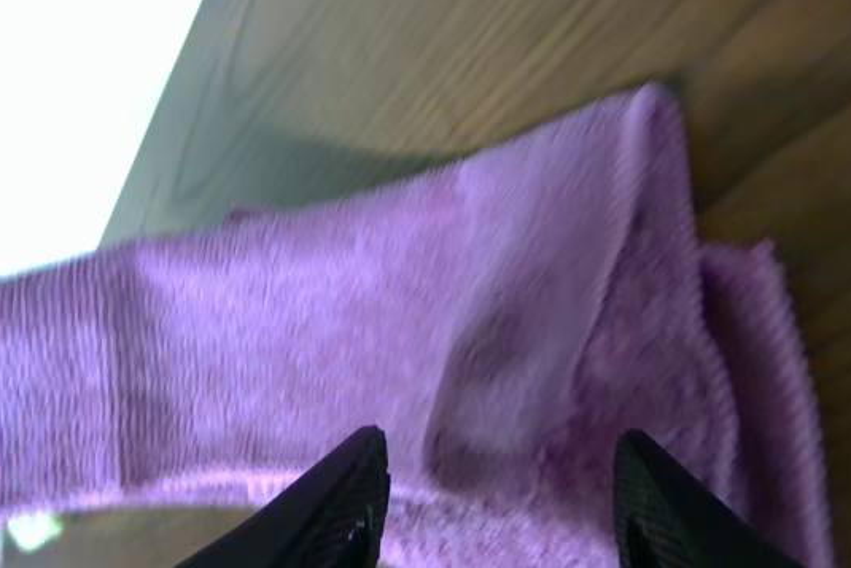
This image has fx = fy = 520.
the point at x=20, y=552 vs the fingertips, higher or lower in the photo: lower
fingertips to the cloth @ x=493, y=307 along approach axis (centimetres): 4.8
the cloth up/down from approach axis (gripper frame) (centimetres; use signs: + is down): -0.8
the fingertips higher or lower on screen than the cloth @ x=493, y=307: lower
